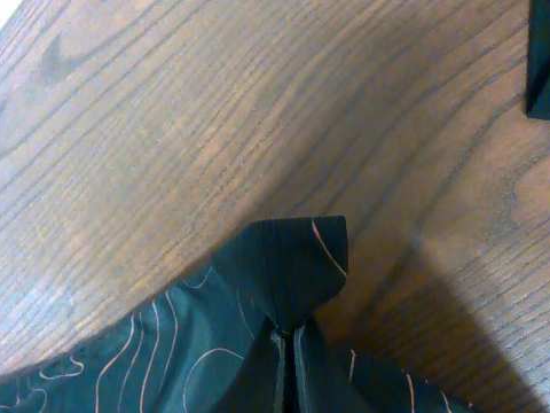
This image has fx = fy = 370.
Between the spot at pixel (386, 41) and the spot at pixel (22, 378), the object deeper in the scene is the spot at pixel (22, 378).
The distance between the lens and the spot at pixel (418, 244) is 16 cm.
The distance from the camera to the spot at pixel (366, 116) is 17 cm.
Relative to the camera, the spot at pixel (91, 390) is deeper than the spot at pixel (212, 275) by 3 cm.
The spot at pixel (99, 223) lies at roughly 25 cm from the camera.
